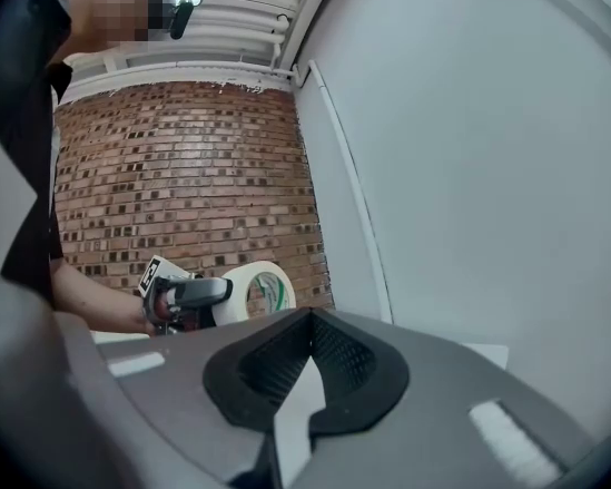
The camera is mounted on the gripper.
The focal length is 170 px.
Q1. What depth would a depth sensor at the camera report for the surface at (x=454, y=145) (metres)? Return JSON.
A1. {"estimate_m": 0.292}

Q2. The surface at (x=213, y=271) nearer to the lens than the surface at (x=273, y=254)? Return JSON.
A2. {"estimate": true}

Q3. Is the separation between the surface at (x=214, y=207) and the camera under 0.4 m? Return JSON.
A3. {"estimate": false}

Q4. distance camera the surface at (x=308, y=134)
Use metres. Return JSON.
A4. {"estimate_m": 0.979}

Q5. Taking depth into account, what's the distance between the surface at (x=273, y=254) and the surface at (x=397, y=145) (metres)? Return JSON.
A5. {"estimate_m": 0.734}

